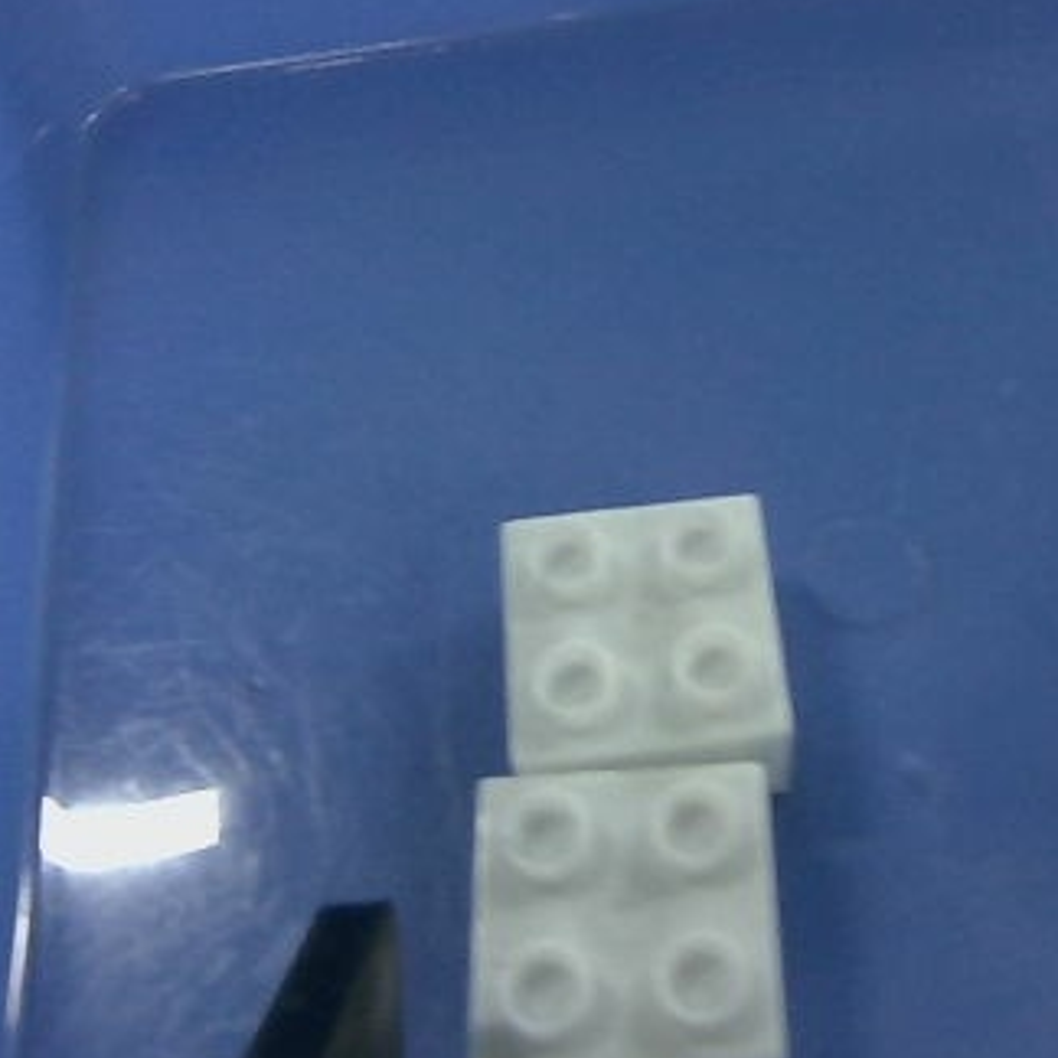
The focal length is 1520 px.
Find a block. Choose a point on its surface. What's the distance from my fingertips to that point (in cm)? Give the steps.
Where the fingertips would meet: at (794, 952), depth ~ 16.0 cm
Block: at (628, 977), depth ~ 15.8 cm
Forward = object depth - fingertip depth = 15.8 - 16.0 = -0.2 cm
Right of the fingertips ~ -1.7 cm
Down from the fingertips ~ 0.2 cm
Distance = sqrt(forward**2 + right**2 + down**2) = sqrt((-0.2)**2 + (-1.7)**2 + 0.2**2) = 1.7 cm
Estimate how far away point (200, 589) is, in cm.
20.7
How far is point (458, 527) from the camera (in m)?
0.211
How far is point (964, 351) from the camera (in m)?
0.225
